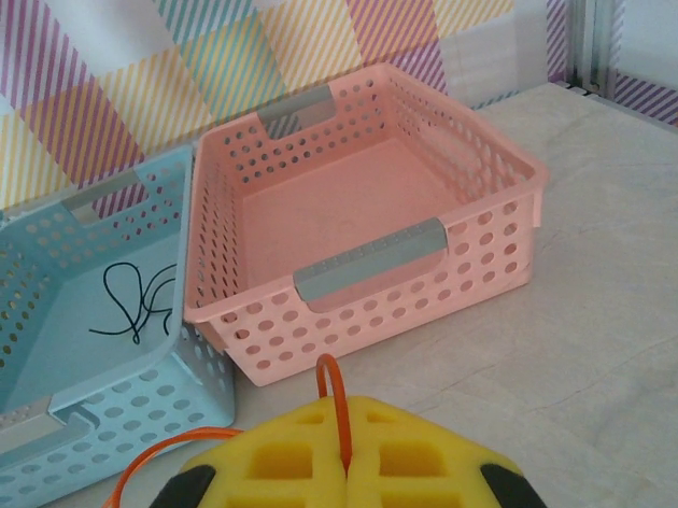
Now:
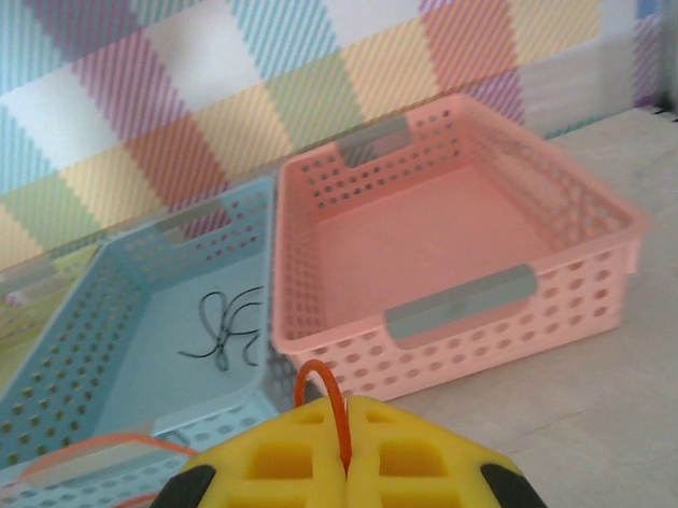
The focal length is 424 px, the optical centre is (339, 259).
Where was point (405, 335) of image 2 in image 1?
[316, 295]
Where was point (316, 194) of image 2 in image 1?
[239, 167]
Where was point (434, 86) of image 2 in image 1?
[357, 56]
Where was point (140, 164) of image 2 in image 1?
[40, 135]
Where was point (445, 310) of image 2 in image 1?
[355, 267]
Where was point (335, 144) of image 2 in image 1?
[257, 114]
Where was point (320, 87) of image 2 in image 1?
[239, 53]
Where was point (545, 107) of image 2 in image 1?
[466, 80]
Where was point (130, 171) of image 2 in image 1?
[29, 143]
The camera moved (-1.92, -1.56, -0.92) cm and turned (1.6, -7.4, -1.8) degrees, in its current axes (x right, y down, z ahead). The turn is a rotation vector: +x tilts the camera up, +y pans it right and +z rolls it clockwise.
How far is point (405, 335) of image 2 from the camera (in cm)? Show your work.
In image 1: (316, 295)
Lens distortion: small
Without the rotation = (316, 295) rotated by (-1.6, 7.4, 1.8) degrees = (370, 307)
Parallax in x = 370 - 405 = -35 px
Pixels from centre = 370 - 339 = 31 px
Depth = (focal length × move right - pixels from centre × move ahead) / parallax = (424 × (-1.92) - 31 × (-0.92)) / (-35) = (-814.08 - (-28.52)) / (-35) = -785.56 / (-35) = 22.4 cm
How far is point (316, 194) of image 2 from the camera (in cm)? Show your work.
In image 1: (239, 167)
Lens distortion: small
Without the rotation = (239, 167) rotated by (-1.6, 7.4, 1.8) degrees = (298, 179)
Parallax in x = 298 - 316 = -18 px
Pixels from centre = 298 - 339 = -41 px
Depth = (focal length × move right - pixels from centre × move ahead) / parallax = (424 × (-1.92) - (-41) × (-0.92)) / (-18) = (-814.08 - 37.72) / (-18) = -851.8 / (-18) = 47.3 cm
